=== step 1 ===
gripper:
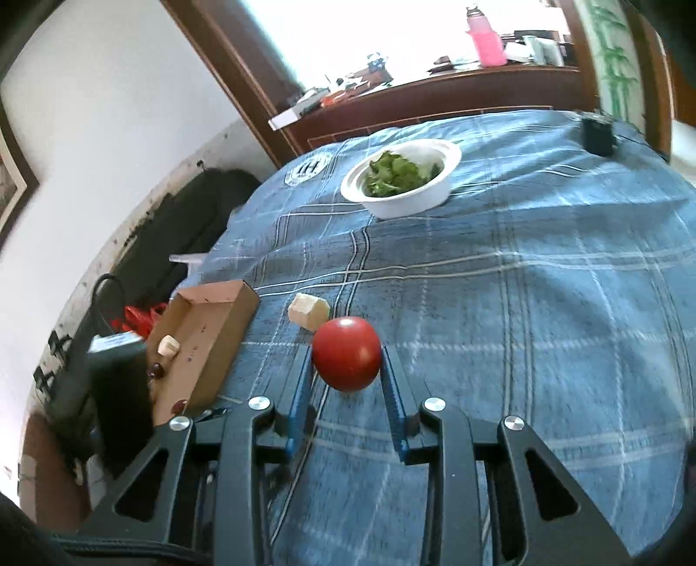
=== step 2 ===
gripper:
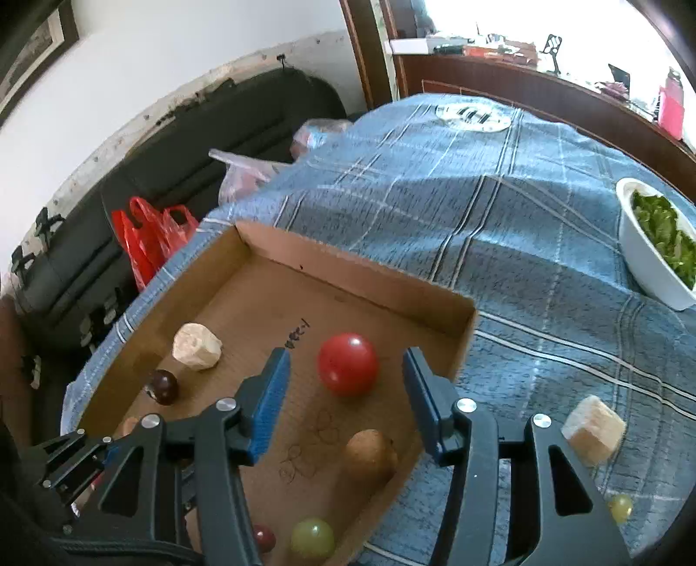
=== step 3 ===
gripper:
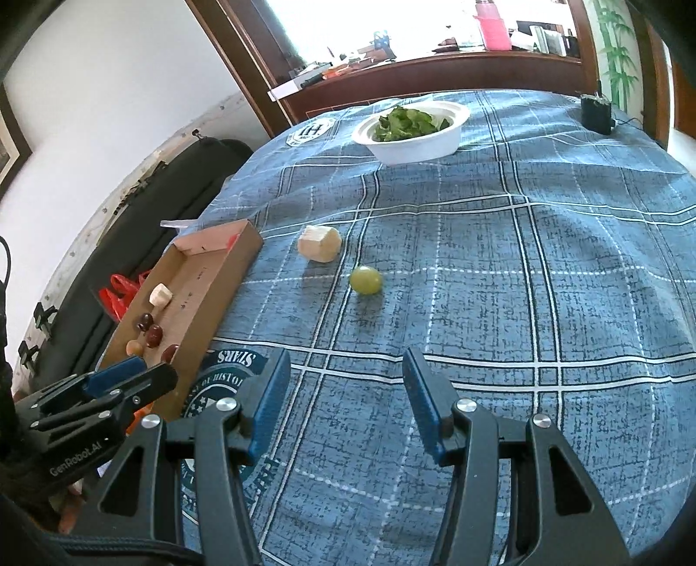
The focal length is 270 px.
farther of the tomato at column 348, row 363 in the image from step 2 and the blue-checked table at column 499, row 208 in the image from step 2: the blue-checked table
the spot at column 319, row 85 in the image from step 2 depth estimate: 87.8 centimeters
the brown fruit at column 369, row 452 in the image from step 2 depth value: 10.2 centimeters
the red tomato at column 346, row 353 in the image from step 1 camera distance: 10.5 centimeters
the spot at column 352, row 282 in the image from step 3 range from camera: 19.8 centimeters
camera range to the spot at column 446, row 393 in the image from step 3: 8.1 centimeters
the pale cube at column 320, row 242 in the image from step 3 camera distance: 22.3 centimeters
